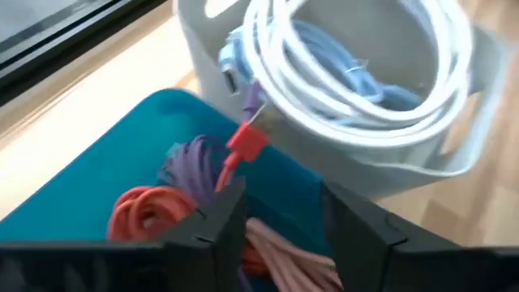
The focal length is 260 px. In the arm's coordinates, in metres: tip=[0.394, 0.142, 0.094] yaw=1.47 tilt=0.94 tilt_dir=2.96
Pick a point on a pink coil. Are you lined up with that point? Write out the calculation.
Pink coil: pixel (272, 242)
Where the gripper would land, going straight down: (268, 231)
Error right in the image ≈ 0.002 m
Error up in the image ≈ -0.006 m
Image right, in the arm's axes = (cos(yaw), sin(yaw)) = (cos(1.47), sin(1.47)) = (0.101, 0.995)
Image up, in the arm's axes = (-sin(yaw), cos(yaw)) = (-0.995, 0.101)
Move = error right * image right + error up * image up = 0.002 * (0.101, 0.995) + (-0.006) * (-0.995, 0.101) = (0.006, 0.001) m
New position = tip + move = (0.394, 0.142) + (0.006, 0.001) = (0.400, 0.143) m
Length of the move = sqrt(0.006^2 + 0.001^2) = 0.006 m
Lined up (within 0.02 m)? 0.006 < 0.02, so yes
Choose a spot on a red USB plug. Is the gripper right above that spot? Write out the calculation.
Red USB plug: pixel (246, 139)
Where the gripper would land, going straight down: (268, 231)
Error right in the image ≈ -0.016 m
Error up in the image ≈ 0.032 m
Image right, in the arm's axes = (cos(yaw), sin(yaw)) = (cos(1.47), sin(1.47)) = (0.101, 0.995)
Image up, in the arm's axes = (-sin(yaw), cos(yaw)) = (-0.995, 0.101)
Move = error right * image right + error up * image up = -0.016 * (0.101, 0.995) + 0.032 * (-0.995, 0.101) = (-0.033, -0.013) m
New position = tip + move = (0.394, 0.142) + (-0.033, -0.013) = (0.361, 0.129) m
Length of the move = sqrt((-0.033)^2 + (-0.013)^2) = 0.035 m
Lined up (within 0.02 m)? 0.035 >= 0.02, so no
